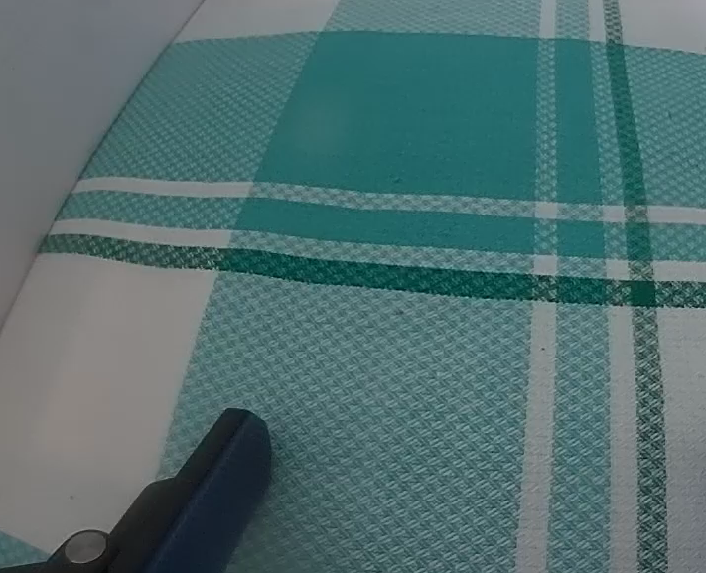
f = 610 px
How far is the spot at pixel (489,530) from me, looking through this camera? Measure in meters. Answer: 0.104 m
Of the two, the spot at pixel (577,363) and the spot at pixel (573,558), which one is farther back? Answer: the spot at pixel (577,363)
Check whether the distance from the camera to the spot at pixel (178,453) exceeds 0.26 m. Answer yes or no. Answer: no
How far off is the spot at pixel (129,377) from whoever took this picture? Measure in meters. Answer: 0.138 m
